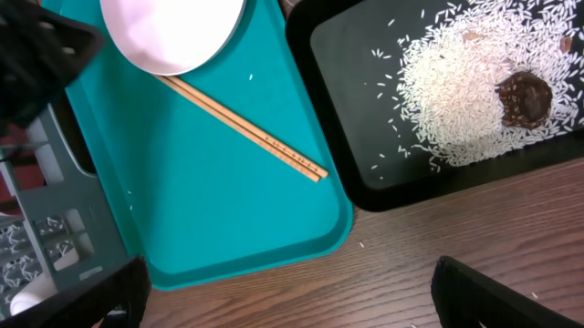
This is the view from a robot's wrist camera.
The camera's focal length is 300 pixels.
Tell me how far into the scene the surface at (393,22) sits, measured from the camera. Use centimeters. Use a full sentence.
Relative to the camera, the surface at (393,22) sits at a depth of 25.3 cm.
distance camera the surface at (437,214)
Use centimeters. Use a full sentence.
Judging by eye, the surface at (437,214) is 26.6 cm from the camera.
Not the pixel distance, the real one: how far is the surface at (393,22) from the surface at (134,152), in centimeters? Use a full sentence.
Between the surface at (393,22) and the surface at (134,152), the distance is 33.1 cm.
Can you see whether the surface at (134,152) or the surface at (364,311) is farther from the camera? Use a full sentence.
Between the surface at (134,152) and the surface at (364,311), the greater distance from the camera belongs to the surface at (134,152).
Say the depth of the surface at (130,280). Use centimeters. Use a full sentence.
The camera sees the surface at (130,280) at a depth of 8.5 cm.
